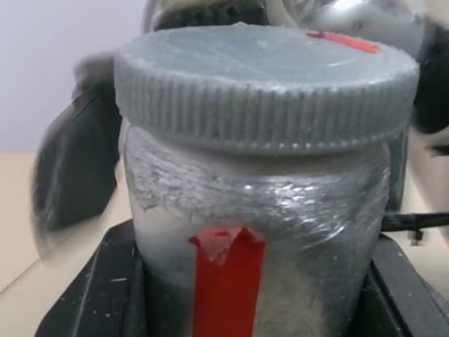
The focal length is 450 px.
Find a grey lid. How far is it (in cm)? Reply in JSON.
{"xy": [244, 89], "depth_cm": 5.4}
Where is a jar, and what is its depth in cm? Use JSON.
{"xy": [259, 126], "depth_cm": 5.5}
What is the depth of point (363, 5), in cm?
22.7
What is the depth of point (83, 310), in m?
0.065
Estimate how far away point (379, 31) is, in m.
0.228
